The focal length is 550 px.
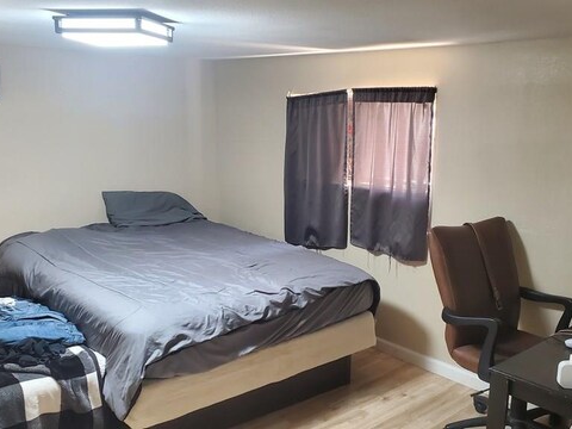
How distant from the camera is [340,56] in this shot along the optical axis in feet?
12.8

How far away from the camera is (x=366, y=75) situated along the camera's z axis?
376 centimetres

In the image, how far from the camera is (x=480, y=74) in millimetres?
3175

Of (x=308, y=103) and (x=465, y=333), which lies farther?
(x=308, y=103)

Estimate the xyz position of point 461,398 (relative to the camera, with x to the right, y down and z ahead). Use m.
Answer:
(1.04, 1.09, 3.23)

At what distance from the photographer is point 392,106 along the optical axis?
3.59 meters

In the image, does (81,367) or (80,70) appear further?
(80,70)

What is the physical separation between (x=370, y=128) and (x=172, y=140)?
6.35ft

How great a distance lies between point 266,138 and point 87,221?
1599mm

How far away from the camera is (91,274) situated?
10.5ft

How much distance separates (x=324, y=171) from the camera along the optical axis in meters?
4.07

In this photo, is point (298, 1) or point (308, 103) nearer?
point (298, 1)

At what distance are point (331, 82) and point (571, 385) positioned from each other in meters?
2.70

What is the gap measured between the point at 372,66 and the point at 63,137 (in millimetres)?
2390

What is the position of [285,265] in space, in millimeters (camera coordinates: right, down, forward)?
(-3, 316, 3436)

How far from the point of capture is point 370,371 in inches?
141

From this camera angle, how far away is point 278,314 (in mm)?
2828

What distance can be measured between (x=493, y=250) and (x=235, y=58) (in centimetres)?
275

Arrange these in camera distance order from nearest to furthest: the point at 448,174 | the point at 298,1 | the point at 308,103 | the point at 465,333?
the point at 298,1 < the point at 465,333 < the point at 448,174 < the point at 308,103

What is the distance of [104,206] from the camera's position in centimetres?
456

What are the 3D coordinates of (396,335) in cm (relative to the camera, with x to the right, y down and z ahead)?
(77, 84, 381)

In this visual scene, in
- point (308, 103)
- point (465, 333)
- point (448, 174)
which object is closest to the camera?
point (465, 333)

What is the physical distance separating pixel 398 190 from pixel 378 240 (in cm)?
40
